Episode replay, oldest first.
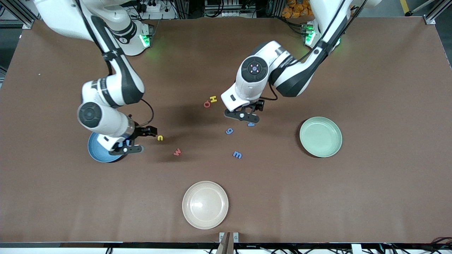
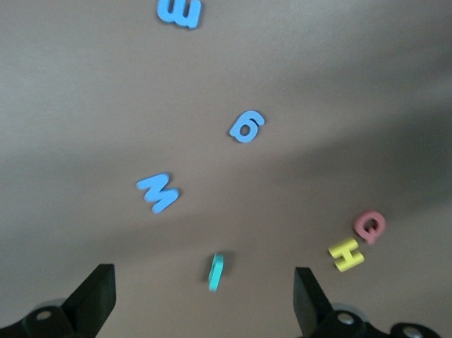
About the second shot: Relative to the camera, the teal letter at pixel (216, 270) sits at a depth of 0.321 m.
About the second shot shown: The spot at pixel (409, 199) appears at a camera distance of 0.343 m.
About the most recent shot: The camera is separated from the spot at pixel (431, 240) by 0.360 m.
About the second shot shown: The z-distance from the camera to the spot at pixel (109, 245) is 0.328 m.
